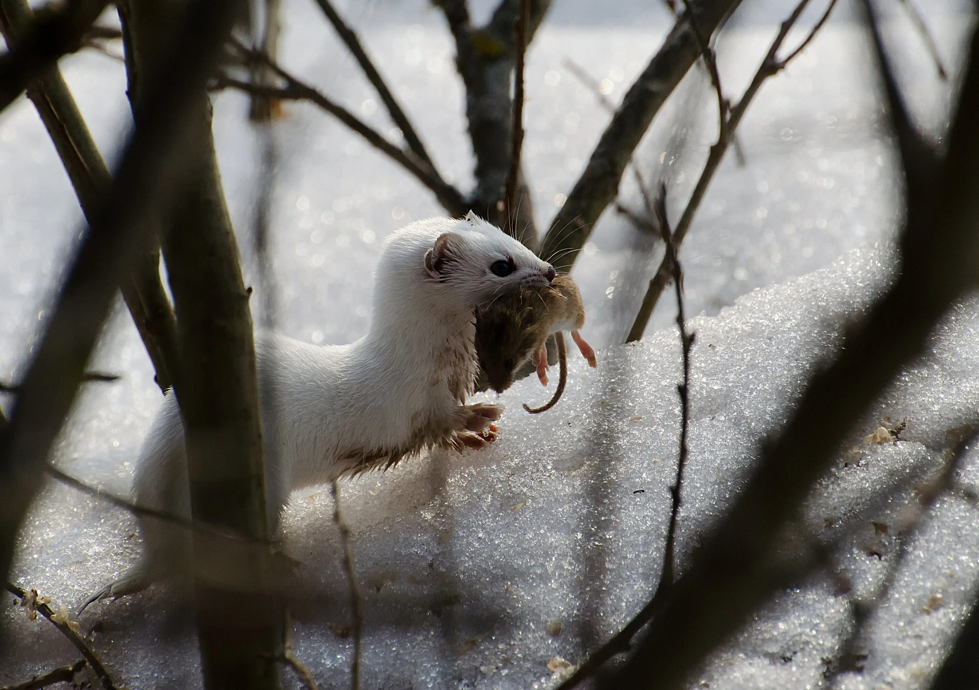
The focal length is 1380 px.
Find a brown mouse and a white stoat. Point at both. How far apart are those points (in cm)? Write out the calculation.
Brown mouse: pixel (530, 333), depth ≈ 49.8 cm
White stoat: pixel (357, 382), depth ≈ 48.0 cm
Offset across the image ≈ 6.3 cm
Depth offset = 49.8 - 48.0 = 1.8 cm
Distance = √(offset across the image² + depth offset²) = √(6.3² + 1.8²) = 6.6 cm
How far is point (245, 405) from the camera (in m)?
0.328
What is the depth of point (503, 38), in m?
0.643
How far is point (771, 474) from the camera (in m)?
0.262
